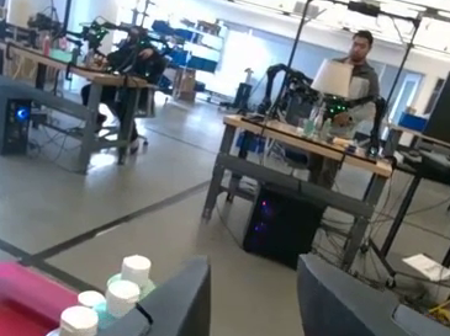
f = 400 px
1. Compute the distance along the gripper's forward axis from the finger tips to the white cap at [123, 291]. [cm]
20.3 cm
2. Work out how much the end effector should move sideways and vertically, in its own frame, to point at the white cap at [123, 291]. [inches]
3.9 in left, 5.3 in down
